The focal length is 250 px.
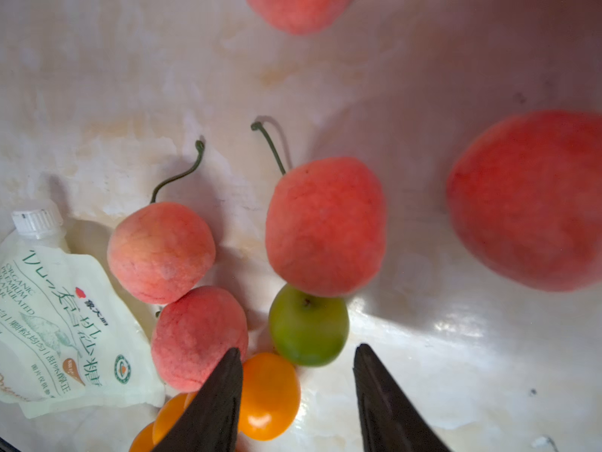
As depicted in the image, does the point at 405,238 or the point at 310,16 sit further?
the point at 405,238

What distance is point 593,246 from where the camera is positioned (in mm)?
50

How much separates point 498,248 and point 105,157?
0.597 ft

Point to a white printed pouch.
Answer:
[44,320]

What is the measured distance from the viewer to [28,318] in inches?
7.63

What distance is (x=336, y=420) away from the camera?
0.14 metres

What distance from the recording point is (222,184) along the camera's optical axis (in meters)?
0.12

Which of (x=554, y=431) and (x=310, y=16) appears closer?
(x=310, y=16)

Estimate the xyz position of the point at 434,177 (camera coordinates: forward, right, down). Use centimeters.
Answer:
(9.1, 4.8, -1.6)

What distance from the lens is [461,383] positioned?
107mm

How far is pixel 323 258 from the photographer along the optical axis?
0.226 ft

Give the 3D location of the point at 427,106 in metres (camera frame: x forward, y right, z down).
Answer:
(0.086, 0.043, -0.038)

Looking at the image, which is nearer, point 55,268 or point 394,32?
point 394,32

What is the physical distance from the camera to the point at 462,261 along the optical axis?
0.312 ft

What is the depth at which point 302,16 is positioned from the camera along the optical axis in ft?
0.23

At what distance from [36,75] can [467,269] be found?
24.4 centimetres

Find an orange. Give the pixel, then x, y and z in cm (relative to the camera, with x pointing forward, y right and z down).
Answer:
(267, 395), at (11.2, -1.5, 6.8)

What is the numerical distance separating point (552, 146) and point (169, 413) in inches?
7.57

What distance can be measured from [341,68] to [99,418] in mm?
310
